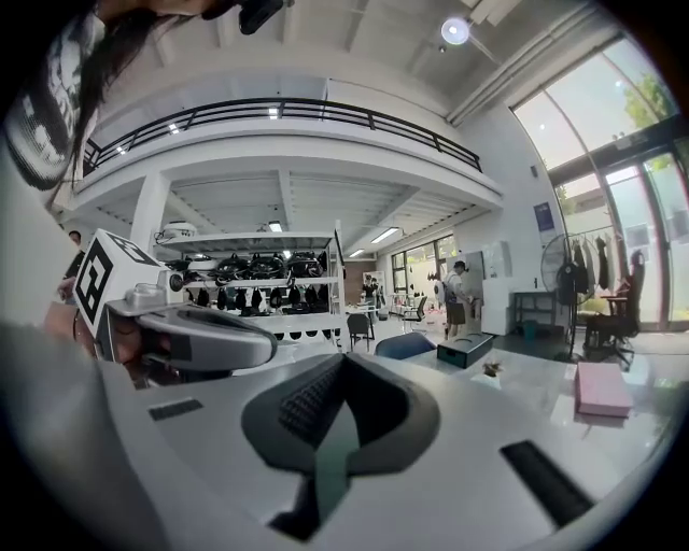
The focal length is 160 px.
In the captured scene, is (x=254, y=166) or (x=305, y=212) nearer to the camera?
(x=254, y=166)

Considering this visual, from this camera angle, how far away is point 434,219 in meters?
3.67

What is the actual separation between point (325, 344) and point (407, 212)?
10.088ft

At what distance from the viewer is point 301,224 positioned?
354.7 centimetres

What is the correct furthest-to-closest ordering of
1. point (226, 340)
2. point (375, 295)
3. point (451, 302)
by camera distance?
point (375, 295)
point (451, 302)
point (226, 340)

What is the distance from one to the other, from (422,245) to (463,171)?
2.66m

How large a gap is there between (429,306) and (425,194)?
292.0cm

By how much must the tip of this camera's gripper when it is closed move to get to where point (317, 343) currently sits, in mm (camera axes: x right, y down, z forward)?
(-318, 795, 1685)

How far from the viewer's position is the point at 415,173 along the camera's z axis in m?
1.70

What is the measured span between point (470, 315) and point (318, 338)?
9.530 ft

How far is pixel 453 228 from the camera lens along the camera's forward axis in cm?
345.9

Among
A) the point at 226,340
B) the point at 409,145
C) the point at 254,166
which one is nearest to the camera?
the point at 226,340

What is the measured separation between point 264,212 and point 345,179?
1.72 m

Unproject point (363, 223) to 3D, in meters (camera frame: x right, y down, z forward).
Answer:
(0.443, -1.157, 3.767)

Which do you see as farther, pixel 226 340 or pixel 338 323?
pixel 338 323

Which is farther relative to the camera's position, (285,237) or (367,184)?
(367,184)

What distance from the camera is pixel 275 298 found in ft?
6.03

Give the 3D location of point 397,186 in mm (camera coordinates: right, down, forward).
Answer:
(859, -1379, 2386)

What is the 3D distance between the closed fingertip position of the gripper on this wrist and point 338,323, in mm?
1439

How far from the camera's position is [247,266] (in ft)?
4.70

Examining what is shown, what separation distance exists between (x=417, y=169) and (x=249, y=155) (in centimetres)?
189.0

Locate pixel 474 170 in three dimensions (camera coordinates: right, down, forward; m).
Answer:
(2.112, -1.652, 1.967)

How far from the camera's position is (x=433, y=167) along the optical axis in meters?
1.79

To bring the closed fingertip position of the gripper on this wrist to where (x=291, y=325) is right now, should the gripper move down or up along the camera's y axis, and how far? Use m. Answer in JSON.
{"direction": "down", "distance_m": 0.476}

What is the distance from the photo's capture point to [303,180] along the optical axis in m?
2.10

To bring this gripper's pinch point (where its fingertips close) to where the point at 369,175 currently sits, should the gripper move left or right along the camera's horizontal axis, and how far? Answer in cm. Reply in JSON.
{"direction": "right", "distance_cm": 30.5}

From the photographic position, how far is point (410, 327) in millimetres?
3854
